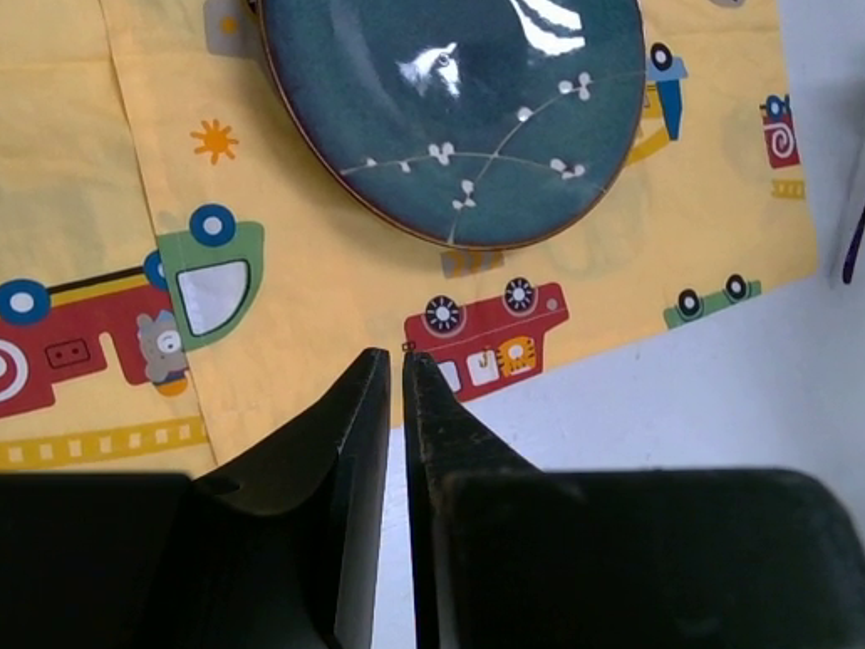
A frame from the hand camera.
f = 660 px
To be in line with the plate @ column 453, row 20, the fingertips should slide 2.4cm to the right.
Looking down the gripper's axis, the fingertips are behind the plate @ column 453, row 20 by 23.2cm.
